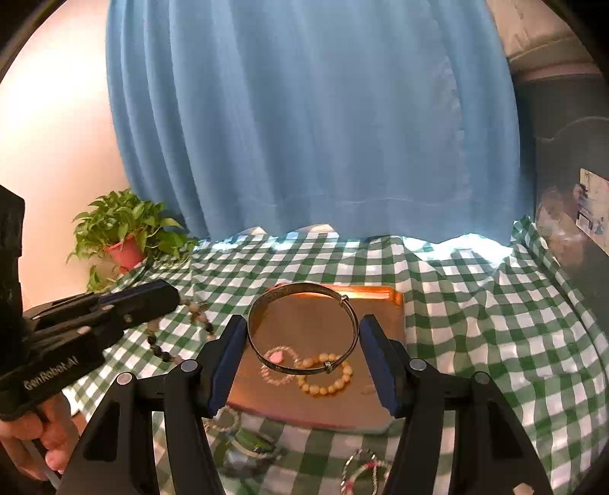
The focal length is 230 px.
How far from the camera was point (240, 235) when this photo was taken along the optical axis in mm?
749

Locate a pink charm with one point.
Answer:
(278, 361)

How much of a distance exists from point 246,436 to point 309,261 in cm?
40.0

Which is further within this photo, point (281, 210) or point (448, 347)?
point (281, 210)

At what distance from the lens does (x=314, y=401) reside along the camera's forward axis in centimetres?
25.0

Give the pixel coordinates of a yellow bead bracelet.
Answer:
(327, 375)

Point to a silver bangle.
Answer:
(302, 327)

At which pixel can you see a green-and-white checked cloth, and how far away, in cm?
(495, 323), 26.3 cm

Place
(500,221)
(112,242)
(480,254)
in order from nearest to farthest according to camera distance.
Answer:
(500,221), (480,254), (112,242)

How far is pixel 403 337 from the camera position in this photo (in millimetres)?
301

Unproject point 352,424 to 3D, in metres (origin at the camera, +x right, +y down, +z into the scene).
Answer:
(0.055, 0.187, 0.212)

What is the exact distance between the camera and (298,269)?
51.4cm

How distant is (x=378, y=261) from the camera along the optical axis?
0.483 metres

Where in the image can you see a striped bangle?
[361, 470]

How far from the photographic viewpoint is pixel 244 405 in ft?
0.833

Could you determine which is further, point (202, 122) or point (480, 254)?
point (202, 122)

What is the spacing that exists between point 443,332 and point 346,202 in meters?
0.336

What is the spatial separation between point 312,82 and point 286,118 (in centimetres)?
12.7

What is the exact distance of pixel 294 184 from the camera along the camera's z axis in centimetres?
58.6

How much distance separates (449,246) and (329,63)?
0.487 meters

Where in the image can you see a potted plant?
[125, 236]

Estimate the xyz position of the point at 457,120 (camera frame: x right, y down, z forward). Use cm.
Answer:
(29.9, -27.0, 32.2)

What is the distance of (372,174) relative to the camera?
0.454 meters
